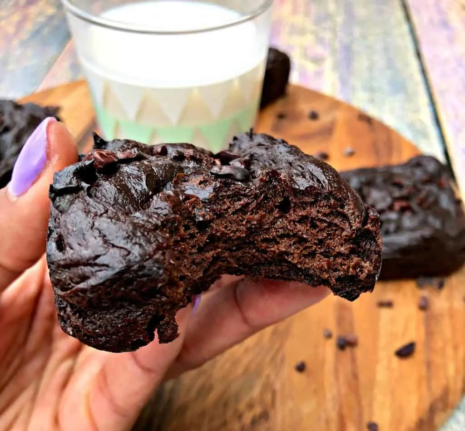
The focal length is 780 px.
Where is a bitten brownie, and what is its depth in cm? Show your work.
Location: (195, 232)
Edge pixels: (46, 253), (372, 209)
Apparent size = sqrt((372 - 46)**2 + (253 - 209)**2) = 329 px
True size ~ 7.3 cm
Distance = focal length * true size / apparent size = 780 * 7.3 / 329 = 17.3 cm
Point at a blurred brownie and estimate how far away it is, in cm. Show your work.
Location: (275, 76)
Edge pixels: (269, 104), (281, 51)
Apparent size = sqrt((281 - 269)**2 + (104 - 51)**2) = 54 px
True size ~ 2.4 cm
Distance = focal length * true size / apparent size = 780 * 2.4 / 54 = 34.7 cm
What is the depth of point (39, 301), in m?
0.234
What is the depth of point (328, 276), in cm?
18.2
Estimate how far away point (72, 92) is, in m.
0.343
